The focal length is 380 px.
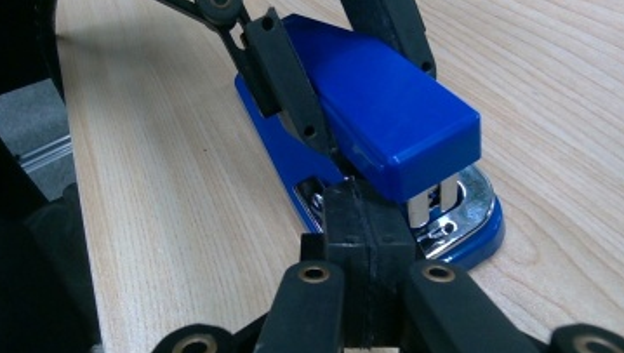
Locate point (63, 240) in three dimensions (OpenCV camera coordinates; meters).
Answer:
(-0.164, 0.043, 0.251)

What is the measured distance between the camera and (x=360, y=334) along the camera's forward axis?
7.4 cm

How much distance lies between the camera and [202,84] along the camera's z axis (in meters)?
0.205

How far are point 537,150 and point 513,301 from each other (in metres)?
0.062

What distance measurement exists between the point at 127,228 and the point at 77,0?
0.250 m

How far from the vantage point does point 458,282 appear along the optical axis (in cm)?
6.1

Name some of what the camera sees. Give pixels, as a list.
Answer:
- metal staple channel (438,209)

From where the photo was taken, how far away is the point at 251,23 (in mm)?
88

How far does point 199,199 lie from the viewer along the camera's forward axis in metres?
0.155

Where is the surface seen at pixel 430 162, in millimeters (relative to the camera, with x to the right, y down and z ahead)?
(24, -3, 77)

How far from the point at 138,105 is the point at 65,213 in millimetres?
135

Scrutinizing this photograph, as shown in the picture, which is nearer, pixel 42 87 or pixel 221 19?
pixel 221 19

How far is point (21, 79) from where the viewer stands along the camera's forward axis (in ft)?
4.128

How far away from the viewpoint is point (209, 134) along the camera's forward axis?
0.585 ft

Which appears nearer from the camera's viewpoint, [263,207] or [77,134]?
[263,207]

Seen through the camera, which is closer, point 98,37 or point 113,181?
point 113,181

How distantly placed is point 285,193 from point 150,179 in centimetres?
6.3

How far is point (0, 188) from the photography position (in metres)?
0.370
